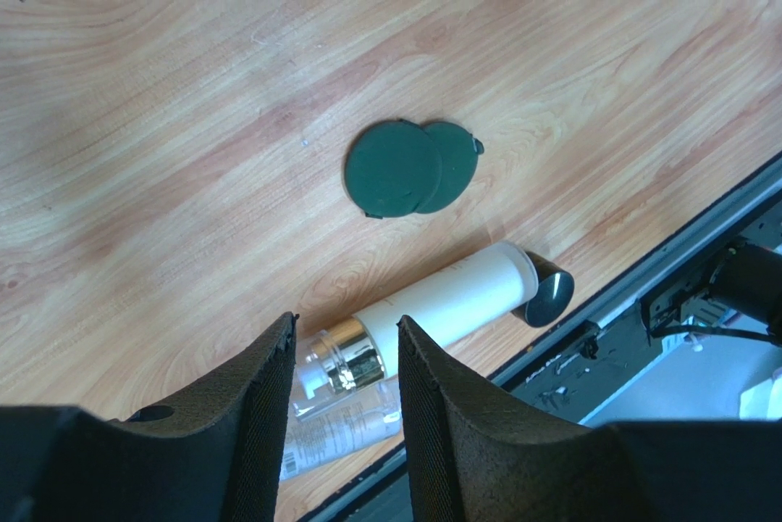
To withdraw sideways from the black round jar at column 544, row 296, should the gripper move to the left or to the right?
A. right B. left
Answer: B
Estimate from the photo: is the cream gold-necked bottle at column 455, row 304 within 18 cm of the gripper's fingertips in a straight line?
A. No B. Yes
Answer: B
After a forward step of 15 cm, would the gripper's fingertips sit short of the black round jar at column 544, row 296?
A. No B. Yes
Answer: A
